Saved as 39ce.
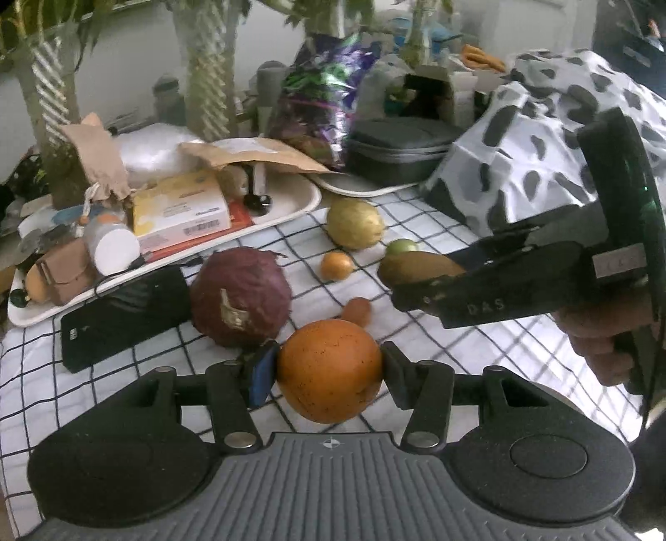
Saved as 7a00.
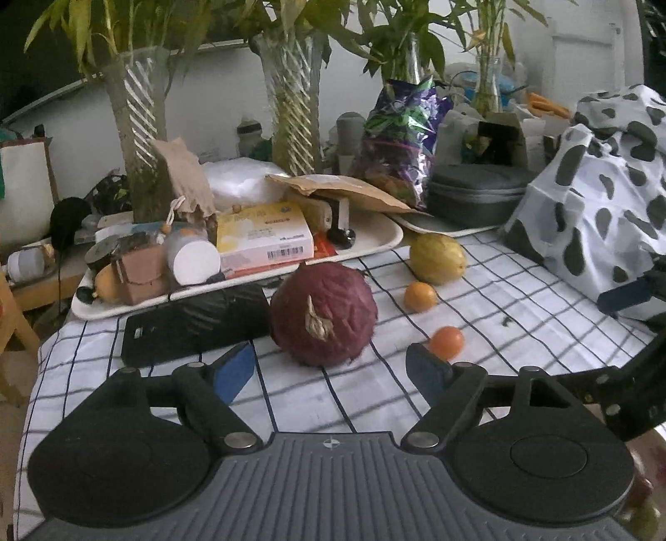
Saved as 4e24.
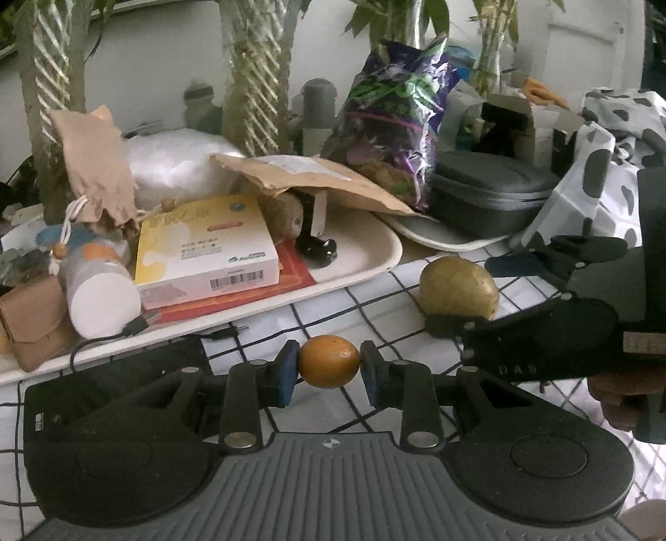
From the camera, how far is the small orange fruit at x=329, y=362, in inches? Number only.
5.3
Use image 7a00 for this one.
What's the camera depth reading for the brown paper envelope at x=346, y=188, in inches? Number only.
12.7
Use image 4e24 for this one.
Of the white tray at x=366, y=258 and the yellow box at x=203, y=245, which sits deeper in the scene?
white tray
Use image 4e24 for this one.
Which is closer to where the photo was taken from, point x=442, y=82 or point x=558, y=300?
point x=558, y=300
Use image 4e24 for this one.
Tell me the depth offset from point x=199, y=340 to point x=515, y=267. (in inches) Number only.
1.2
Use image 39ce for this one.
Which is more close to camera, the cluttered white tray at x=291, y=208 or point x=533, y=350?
point x=533, y=350
